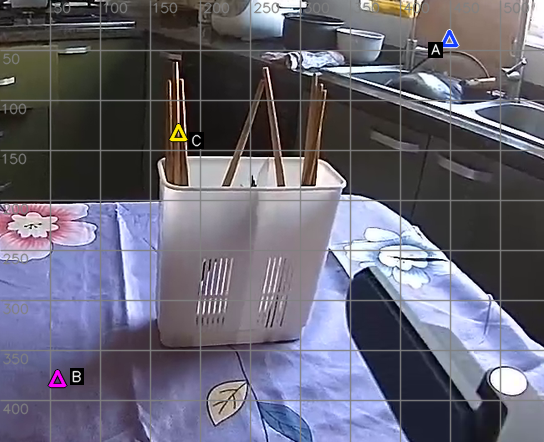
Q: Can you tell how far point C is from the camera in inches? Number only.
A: 15.8
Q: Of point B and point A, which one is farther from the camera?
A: point A
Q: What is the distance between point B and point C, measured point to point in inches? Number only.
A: 8.8
